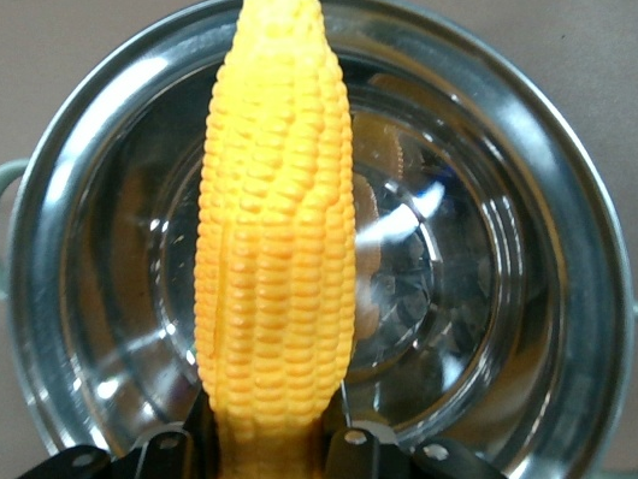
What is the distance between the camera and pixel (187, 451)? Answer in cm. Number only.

11.2

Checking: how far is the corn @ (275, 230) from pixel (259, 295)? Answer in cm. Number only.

1.6

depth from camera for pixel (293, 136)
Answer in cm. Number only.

11.2

